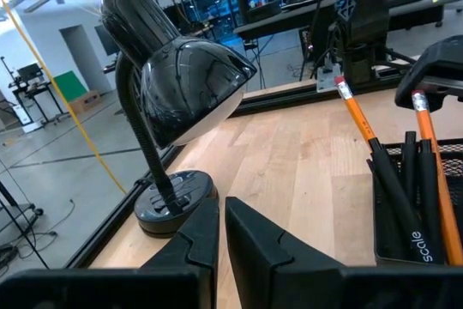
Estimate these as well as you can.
If the gripper needs to retreat from the pencil @ (450, 231), does it go right or left from the camera's viewpoint?
left
Which direction, right or left, do you sweep the pencil @ (450, 231) to get it closer to the gripper, as the camera sees it?
left
